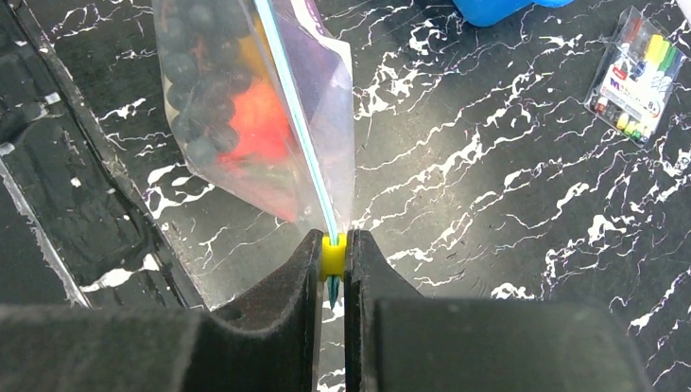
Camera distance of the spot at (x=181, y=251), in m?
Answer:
About 0.372 m from the camera.
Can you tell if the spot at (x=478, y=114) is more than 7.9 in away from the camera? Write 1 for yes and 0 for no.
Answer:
1
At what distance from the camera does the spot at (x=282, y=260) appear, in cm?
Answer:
Its depth is about 39.1 cm.
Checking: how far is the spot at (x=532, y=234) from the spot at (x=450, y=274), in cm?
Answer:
Estimated: 11.0 cm.
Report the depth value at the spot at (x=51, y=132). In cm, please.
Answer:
The spot at (x=51, y=132) sits about 35.8 cm away.
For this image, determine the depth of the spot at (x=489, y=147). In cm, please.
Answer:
It's roughly 44.8 cm from the lens.
